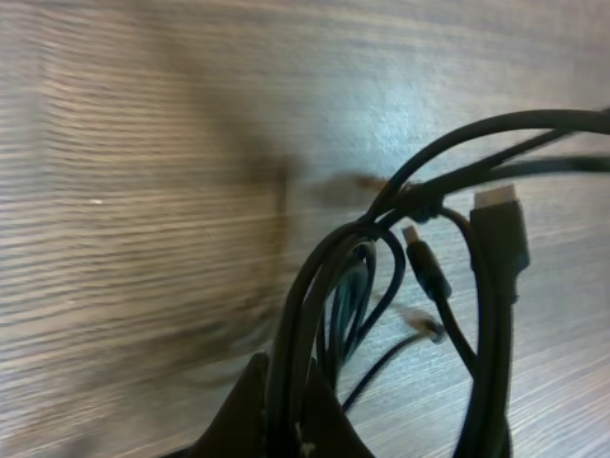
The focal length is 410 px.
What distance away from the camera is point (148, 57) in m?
0.119

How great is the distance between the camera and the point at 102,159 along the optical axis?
0.120m

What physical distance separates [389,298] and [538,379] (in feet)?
0.624

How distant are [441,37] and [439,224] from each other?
0.084m

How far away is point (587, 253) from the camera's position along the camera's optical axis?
29.7 centimetres

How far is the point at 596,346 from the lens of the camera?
35.3 centimetres

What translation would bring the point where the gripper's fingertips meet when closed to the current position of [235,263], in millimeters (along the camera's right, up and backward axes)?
(-21, 21, -58)

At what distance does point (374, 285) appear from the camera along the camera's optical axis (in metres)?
0.191

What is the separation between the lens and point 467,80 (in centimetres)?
19.0

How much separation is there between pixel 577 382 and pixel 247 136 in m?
0.362

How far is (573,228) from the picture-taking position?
0.908 ft

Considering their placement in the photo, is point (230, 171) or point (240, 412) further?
point (230, 171)

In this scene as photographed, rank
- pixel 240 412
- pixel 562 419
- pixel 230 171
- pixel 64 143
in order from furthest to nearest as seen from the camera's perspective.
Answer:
pixel 562 419 > pixel 230 171 > pixel 64 143 > pixel 240 412

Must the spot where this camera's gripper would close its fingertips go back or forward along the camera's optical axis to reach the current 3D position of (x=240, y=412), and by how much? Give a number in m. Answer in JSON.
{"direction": "back", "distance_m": 0.030}

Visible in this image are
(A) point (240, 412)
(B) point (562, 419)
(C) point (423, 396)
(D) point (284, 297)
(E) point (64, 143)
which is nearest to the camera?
(A) point (240, 412)

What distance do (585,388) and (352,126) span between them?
1.150ft

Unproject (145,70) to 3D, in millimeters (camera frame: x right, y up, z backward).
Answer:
(-47, 47, -120)

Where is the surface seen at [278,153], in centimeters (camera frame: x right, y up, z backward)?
(-1.0, 2.7, -15.0)

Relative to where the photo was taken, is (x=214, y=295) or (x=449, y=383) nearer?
(x=214, y=295)

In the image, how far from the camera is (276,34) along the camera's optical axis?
0.138 m

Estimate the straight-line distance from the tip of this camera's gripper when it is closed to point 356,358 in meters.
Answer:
0.114

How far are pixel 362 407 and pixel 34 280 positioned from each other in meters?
0.165

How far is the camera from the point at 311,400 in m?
0.070

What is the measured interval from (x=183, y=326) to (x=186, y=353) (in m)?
0.011

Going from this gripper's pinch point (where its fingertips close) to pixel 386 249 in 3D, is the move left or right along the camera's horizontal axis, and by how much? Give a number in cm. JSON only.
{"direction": "right", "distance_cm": 4.2}

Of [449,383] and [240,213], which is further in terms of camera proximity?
[449,383]

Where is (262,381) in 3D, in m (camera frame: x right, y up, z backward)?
(-0.008, -0.029, -0.078)
